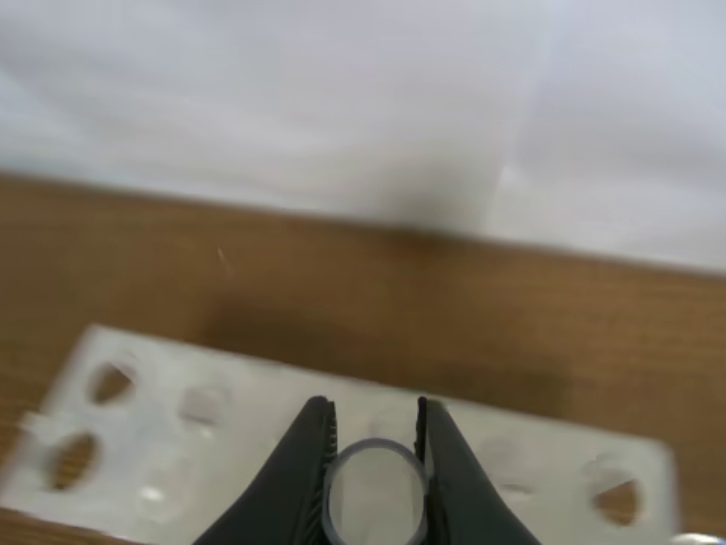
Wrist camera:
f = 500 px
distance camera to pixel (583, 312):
26.7 centimetres
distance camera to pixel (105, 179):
32.2 centimetres
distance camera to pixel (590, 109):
21.1 centimetres
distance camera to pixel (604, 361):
25.1 centimetres
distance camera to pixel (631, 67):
19.2 centimetres
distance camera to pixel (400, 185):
27.1 centimetres
